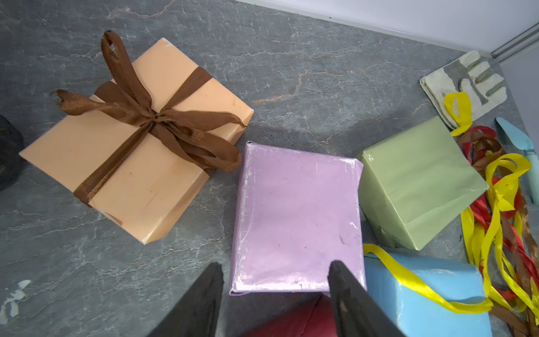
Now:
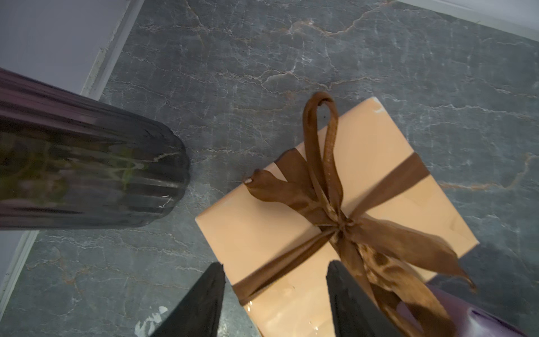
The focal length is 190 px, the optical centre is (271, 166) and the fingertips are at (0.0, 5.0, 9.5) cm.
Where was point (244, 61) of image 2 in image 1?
[68, 43]
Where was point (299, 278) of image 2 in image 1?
[133, 165]
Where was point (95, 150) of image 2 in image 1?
out of view
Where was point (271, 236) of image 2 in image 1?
[102, 144]
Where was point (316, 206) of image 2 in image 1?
[135, 113]
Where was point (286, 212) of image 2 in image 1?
[111, 124]
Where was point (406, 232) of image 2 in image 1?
[204, 113]
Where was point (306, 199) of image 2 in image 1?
[122, 109]
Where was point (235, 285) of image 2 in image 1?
[75, 190]
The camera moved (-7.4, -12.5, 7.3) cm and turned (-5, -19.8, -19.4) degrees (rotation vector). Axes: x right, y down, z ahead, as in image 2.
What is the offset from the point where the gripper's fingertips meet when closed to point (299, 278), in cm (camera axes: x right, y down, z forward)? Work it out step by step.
Match in image 1: (133, 165)
Lens distortion: small
Without the rotation = (133, 165) rotated by (5, 19.8, 19.4) degrees = (223, 121)
Parallax in y = 121 − 278 = -157 px
Pixels from centre = 121 − 166 = -45 px
Depth = (focal length × move down − pixels from centre × move ahead) / parallax = (190 × (-12.5) − (-45) × 7.3) / (-157) = (-2375 − (-328.5)) / (-157) = -2046.5 / (-157) = 13.0 cm
Right of the camera ≈ 1.9 cm
Down from the camera ≈ 7.2 cm
Offset = (right, down, depth) − fingertips = (1.9, 7.2, 13.0) − (0.0, 5.0, 9.5) = (1.9, 2.2, 3.5) cm
Between the fingers? no
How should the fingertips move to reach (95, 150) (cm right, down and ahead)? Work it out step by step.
Match in image 1: out of view, so can't triangulate
Estimated depth ≈ 11.5 cm
Right of the camera = (x − centre x) × depth / focal length = (95 − 271) × 11.5 / 190 = -10.7 cm
Down from the camera = (y − centre y) × depth / focal length = (150 − 166) × 11.5 / 190 = -1.0 cm
Offset = (right, down, depth) − fingertips = (-10.7, -1.0, 11.5) − (0.0, 5.0, 9.5) = (-10.7, -6.0, 2.0) cm
Between the fingers? no
